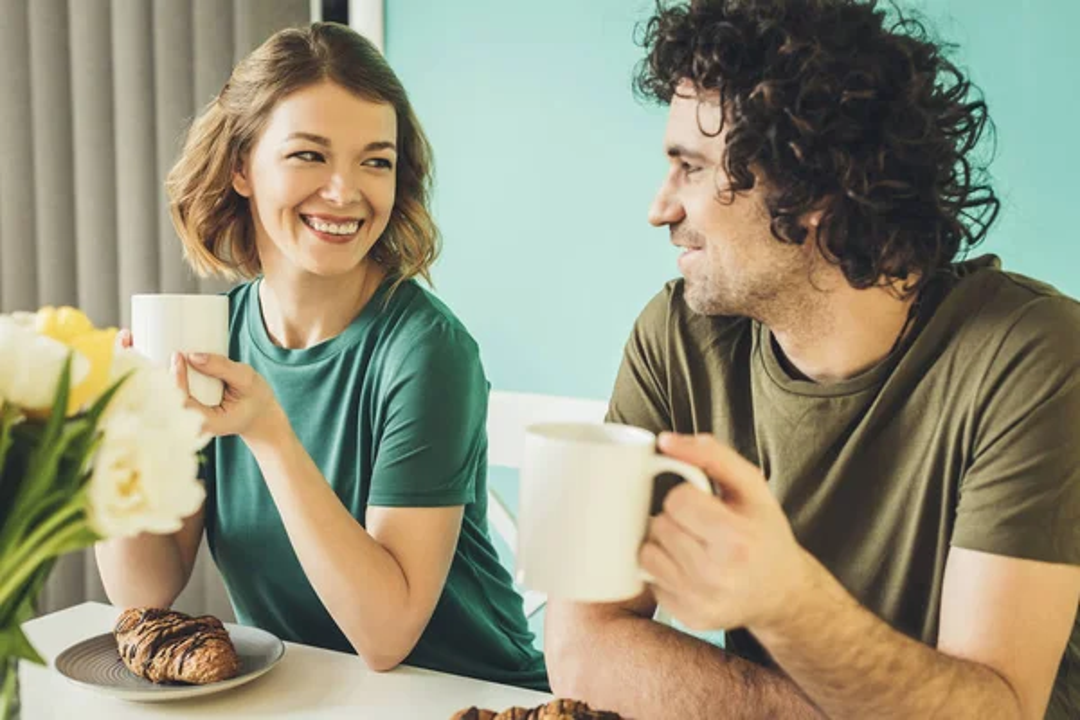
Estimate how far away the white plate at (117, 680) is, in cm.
112.3
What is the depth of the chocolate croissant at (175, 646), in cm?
109.6
